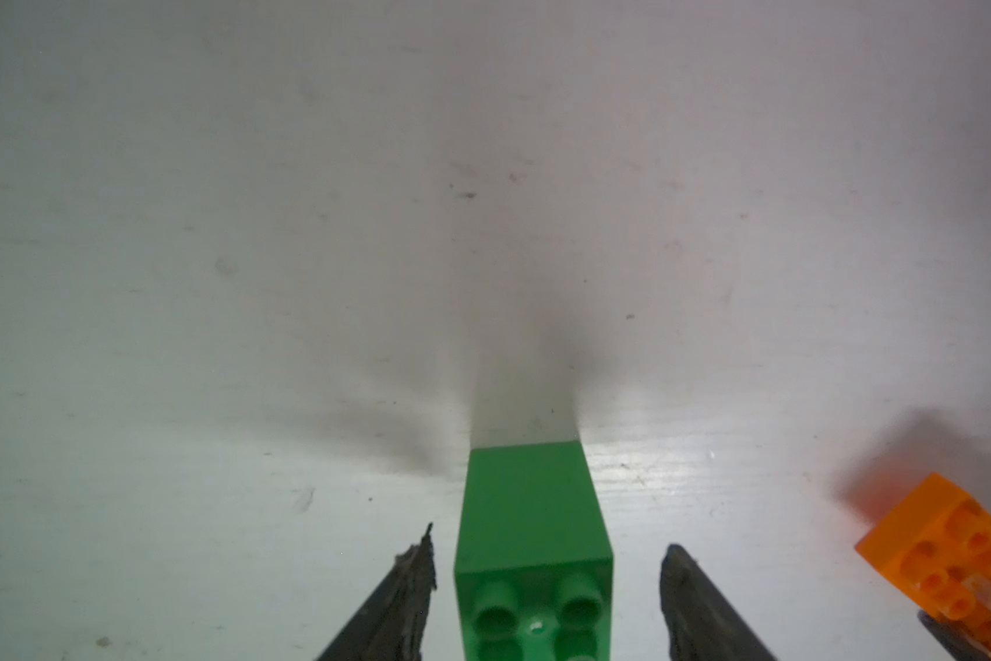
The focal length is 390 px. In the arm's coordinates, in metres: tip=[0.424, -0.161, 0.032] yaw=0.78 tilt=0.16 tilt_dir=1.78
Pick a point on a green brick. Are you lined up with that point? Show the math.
Green brick: pixel (527, 509)
Going straight down, the gripper lands at: (548, 566)
Offset right in the picture ≈ -0.005 m
Offset up in the picture ≈ 0.016 m
Picture right, in the arm's axes = (cos(yaw), sin(yaw)) = (cos(0.78), sin(0.78)) = (0.711, 0.703)
Picture up, in the arm's axes = (-sin(yaw), cos(yaw)) = (-0.703, 0.711)
Move = offset right × picture right + offset up × picture up = -0.005 × (0.711, 0.703) + 0.016 × (-0.703, 0.711) = (-0.015, 0.008) m
Target = tip + move = (0.424, -0.161) + (-0.015, 0.008) = (0.409, -0.153) m
Distance to move = √((-0.015)² + 0.008²) = 0.017 m
Lined up (within 0.02 m)? 0.017 < 0.02, so yes
